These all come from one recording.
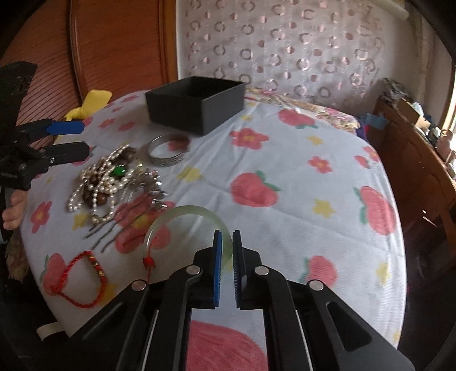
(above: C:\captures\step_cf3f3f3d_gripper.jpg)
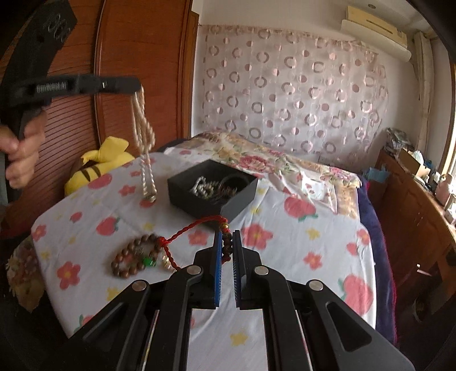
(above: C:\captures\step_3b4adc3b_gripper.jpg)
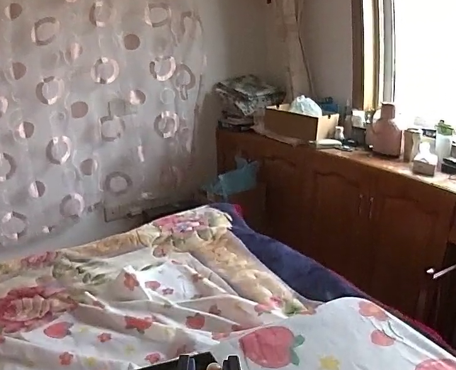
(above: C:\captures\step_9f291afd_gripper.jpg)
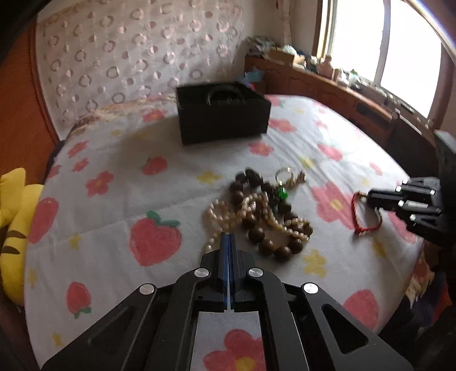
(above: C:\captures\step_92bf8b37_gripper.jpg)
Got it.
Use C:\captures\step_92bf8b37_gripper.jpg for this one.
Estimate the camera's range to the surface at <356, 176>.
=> 0.213 m
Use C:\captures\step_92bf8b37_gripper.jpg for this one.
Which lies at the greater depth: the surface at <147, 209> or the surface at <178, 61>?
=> the surface at <178, 61>
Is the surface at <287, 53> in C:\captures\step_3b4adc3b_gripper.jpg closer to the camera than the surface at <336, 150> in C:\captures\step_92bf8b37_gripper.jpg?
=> nope
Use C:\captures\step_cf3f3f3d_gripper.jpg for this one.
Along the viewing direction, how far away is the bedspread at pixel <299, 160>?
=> 0.219 m
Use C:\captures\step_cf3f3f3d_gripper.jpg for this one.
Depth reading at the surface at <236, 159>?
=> 0.214 m
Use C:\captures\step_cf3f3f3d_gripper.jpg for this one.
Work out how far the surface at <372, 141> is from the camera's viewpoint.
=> 1.228 m
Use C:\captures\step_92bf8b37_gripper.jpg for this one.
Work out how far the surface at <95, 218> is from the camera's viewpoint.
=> 0.148 m
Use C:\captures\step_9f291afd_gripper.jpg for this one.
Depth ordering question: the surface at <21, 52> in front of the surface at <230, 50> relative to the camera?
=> yep
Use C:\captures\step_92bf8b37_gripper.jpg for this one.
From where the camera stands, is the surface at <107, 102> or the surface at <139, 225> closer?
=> the surface at <139, 225>
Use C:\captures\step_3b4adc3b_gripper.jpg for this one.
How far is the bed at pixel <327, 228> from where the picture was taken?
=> 0.319 m
